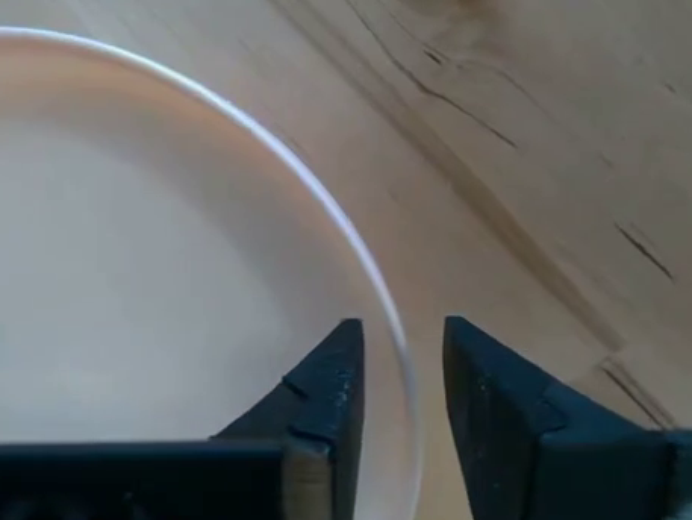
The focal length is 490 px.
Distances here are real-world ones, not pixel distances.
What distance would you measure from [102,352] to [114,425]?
24mm

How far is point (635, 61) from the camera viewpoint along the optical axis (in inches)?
4.13

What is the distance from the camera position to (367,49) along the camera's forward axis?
114mm

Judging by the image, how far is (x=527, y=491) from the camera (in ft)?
0.208

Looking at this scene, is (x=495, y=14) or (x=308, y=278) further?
(x=308, y=278)

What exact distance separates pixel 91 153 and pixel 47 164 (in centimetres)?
1.4

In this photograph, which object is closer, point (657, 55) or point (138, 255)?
point (657, 55)

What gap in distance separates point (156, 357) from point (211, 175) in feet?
0.183

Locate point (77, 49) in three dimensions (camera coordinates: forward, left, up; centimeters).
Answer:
(11.9, 6.5, 5.1)

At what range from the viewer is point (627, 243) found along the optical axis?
0.376 feet

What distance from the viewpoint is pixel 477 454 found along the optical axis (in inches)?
3.17

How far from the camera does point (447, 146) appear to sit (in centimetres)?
11.6

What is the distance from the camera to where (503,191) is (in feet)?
0.382

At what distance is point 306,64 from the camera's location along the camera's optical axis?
0.117 meters

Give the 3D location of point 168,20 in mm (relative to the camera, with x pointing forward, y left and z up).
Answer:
(119, 43, 58)

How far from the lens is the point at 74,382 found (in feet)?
0.488

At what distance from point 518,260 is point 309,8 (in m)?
0.078

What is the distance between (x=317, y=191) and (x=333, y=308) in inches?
1.22

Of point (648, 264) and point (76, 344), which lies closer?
point (648, 264)

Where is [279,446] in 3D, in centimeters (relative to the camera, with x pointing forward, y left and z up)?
(3.9, 0.5, -1.5)

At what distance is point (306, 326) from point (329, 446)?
0.075m
